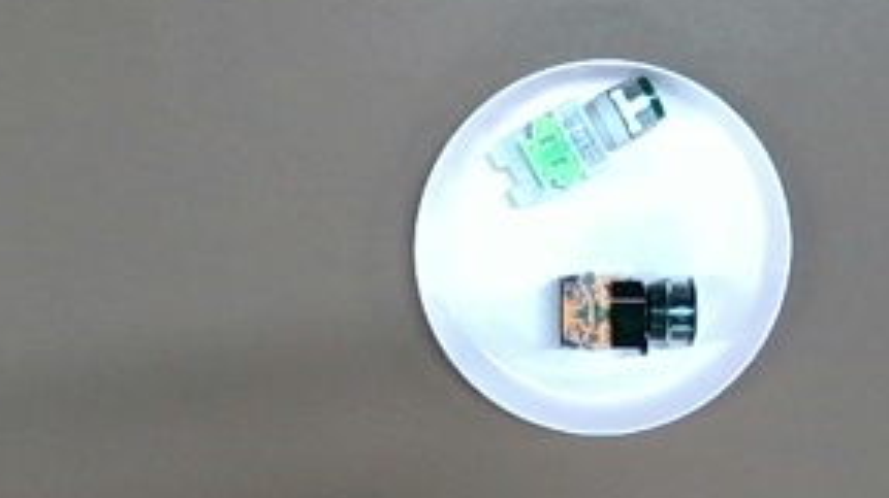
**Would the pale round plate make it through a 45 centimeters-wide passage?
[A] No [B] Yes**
[B] Yes

